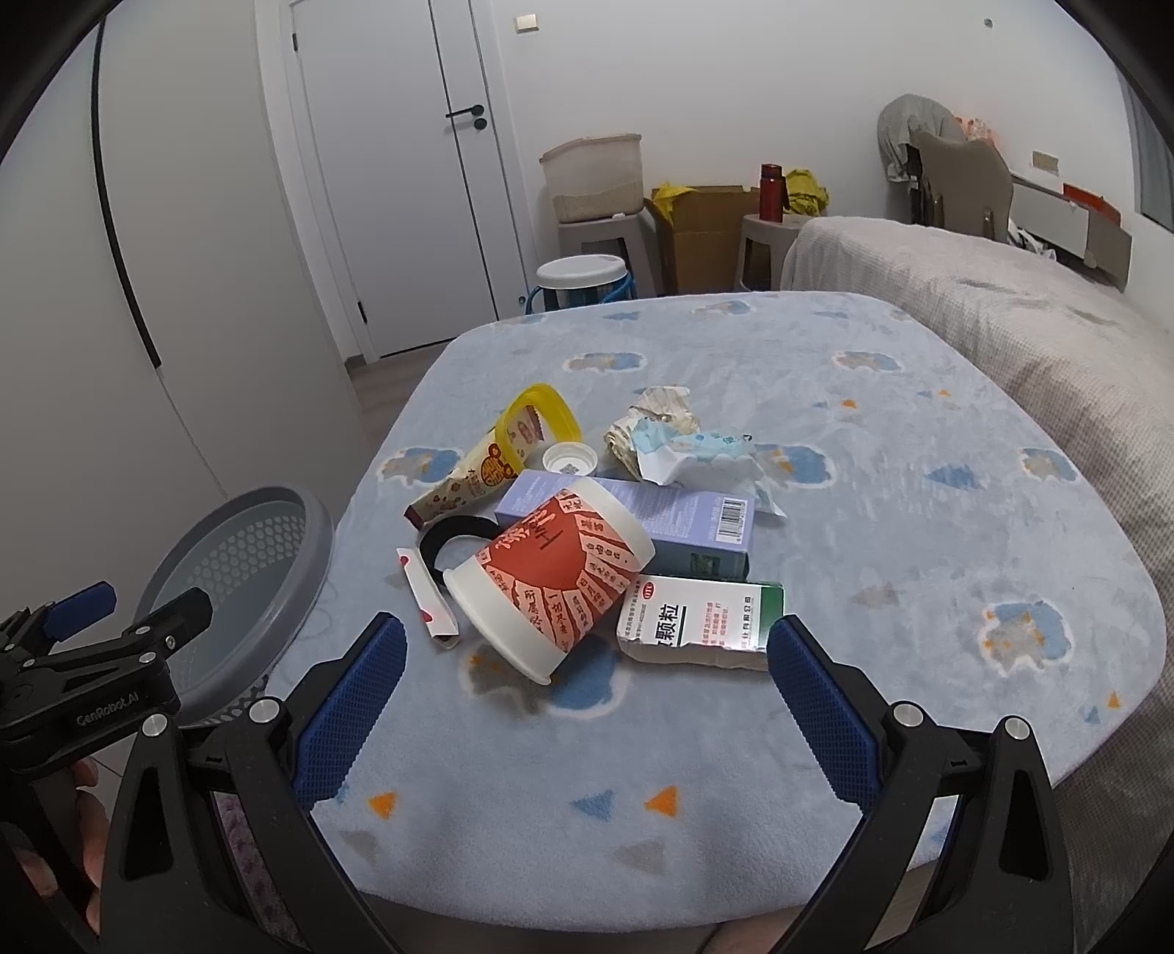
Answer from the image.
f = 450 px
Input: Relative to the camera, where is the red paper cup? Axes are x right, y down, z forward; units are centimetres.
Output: (-1.3, 3.3, 18.4)
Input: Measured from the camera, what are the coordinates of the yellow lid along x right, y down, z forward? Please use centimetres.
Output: (-3.3, -7.0, 33.8)
